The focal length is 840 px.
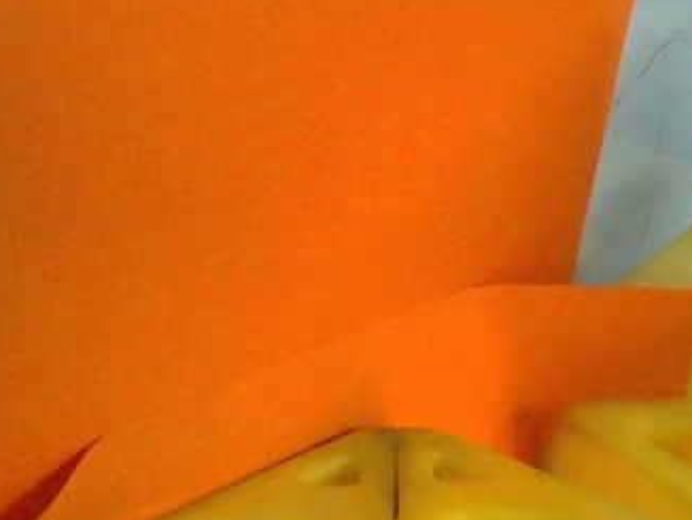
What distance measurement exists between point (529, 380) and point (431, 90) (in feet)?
0.151

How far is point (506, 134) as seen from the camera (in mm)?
96

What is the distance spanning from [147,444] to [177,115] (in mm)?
27

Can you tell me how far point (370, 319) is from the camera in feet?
0.285

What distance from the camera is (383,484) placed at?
0.080 m

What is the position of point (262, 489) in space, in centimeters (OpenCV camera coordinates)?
(-0.8, 2.1, 8.0)

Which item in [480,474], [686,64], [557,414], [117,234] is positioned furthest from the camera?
[686,64]

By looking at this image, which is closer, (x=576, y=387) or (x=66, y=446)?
(x=66, y=446)

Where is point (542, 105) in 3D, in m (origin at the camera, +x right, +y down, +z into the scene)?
(0.024, -0.019, 0.099)

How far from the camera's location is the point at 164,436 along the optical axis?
0.235 ft

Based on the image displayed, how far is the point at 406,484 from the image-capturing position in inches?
3.12

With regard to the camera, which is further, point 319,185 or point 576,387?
point 576,387

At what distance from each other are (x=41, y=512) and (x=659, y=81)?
0.373ft

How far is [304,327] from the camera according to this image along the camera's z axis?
8.0 centimetres

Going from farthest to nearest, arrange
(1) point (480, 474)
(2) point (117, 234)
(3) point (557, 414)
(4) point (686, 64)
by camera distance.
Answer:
(4) point (686, 64) > (3) point (557, 414) > (1) point (480, 474) > (2) point (117, 234)

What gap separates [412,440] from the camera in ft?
0.291

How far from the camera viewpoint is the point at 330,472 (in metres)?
0.084

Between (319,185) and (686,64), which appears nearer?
(319,185)

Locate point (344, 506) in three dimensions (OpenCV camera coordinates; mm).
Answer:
(0, 21, 76)

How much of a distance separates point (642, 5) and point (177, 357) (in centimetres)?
8.9

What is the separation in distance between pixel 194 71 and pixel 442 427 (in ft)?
0.190

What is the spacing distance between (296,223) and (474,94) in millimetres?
27

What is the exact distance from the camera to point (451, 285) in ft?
0.318
